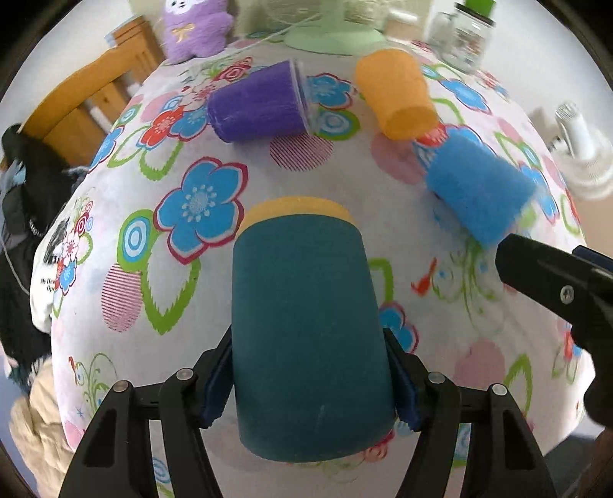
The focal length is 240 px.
Query: I need the width of the dark teal cup located at (307, 332).
Result: The dark teal cup located at (307, 332): about 6.0 centimeters.
Query: Please give distance of the blue cup located at (478, 192) from the dark teal cup located at (307, 332).
Result: Close to 13.2 centimeters.
